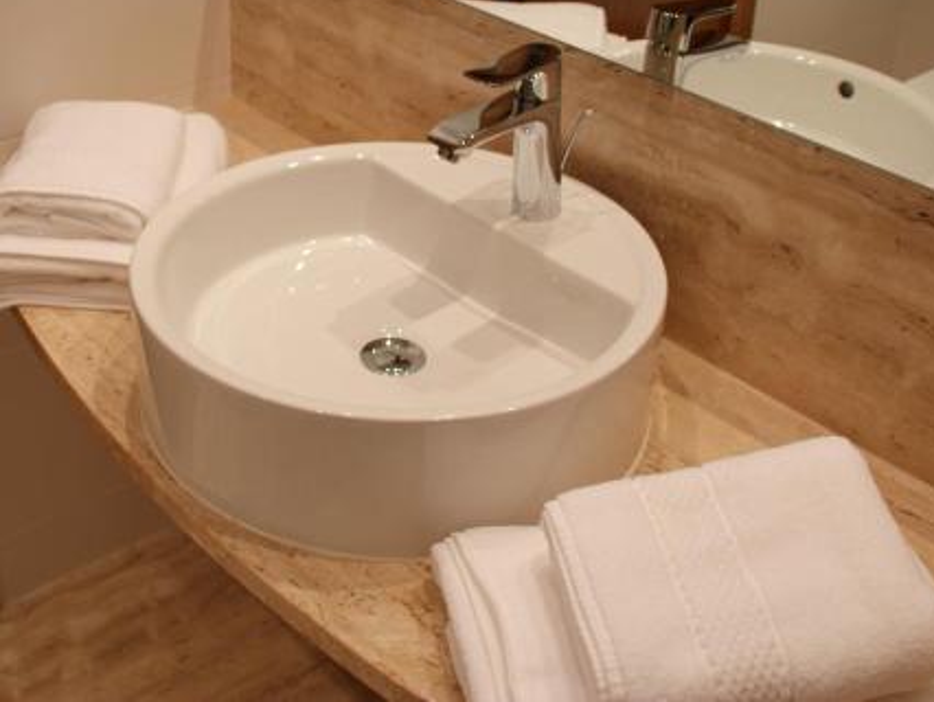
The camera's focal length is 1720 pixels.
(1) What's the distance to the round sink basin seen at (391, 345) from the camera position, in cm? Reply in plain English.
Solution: Looking through the camera, the round sink basin seen at (391, 345) is about 159.1 cm away.
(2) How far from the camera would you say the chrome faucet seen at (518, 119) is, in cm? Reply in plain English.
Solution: In this image, the depth of the chrome faucet seen at (518, 119) is roughly 151.9 cm.
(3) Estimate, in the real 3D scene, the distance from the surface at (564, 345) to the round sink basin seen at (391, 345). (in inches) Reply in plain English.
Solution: Taking depth into account, the surface at (564, 345) and the round sink basin seen at (391, 345) are 6.3 in apart.
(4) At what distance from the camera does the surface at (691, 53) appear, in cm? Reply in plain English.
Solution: The z-distance from the camera to the surface at (691, 53) is 155.3 cm.
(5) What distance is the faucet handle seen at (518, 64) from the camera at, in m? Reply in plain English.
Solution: The faucet handle seen at (518, 64) lies at roughly 1.524 m from the camera.
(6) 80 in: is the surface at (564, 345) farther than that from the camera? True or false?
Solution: false
